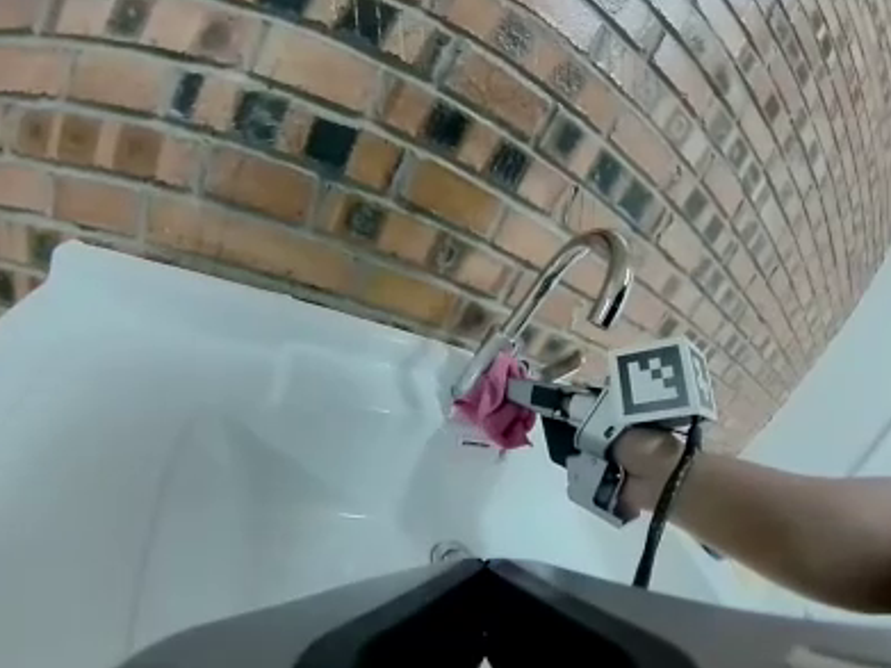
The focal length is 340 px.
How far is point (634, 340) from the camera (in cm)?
58.0
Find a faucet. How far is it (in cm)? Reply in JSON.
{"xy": [607, 245], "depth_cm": 27.6}
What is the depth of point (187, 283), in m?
0.30
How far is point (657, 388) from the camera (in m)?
0.25
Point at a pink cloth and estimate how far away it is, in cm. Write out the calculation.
Position in the image: (504, 422)
Endpoints: (481, 380), (531, 427)
Size in pixels = √((531 - 481)² + (427 - 380)²) = 69 px
True size ≈ 7.5 cm
Distance from the camera = focal length × true size / size in pixels = 340 × 7.5 / 69 = 37.0 cm
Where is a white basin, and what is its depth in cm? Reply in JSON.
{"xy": [160, 450], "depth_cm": 22.1}
